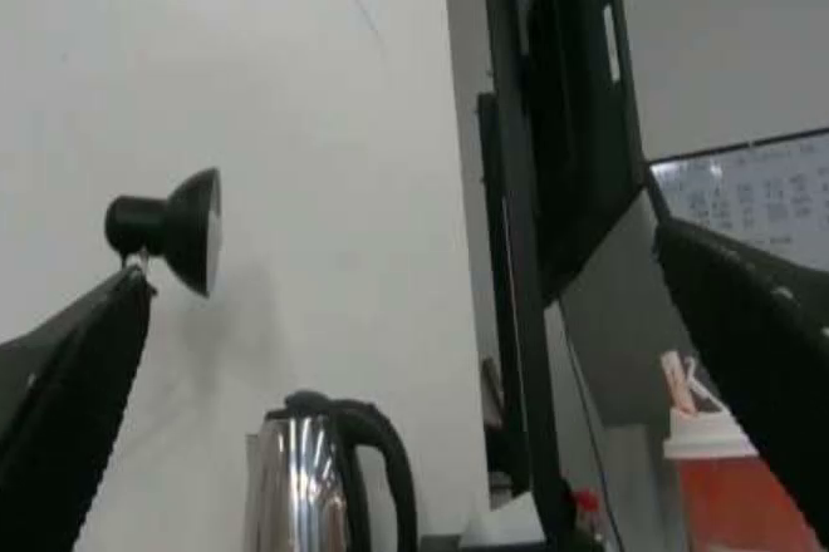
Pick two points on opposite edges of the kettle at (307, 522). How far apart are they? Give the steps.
True span ≈ 19.6 cm
Opposite edges: (245, 521), (416, 524)
Span in the image = √((416 − 245)² + (524 − 521)²) = 171 px
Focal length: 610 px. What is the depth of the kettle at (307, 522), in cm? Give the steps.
Distance from the camera = focal length × true span / span in the image = 610 × 19.6 / 171 = 69.9 cm
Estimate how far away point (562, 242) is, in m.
0.944
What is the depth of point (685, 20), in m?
2.633
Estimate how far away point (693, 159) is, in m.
2.475
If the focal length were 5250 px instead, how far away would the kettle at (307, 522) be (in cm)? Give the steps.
Distance from the camera = focal length × true span / span in the image = 5250 × 19.6 / 171 = 601.8 cm
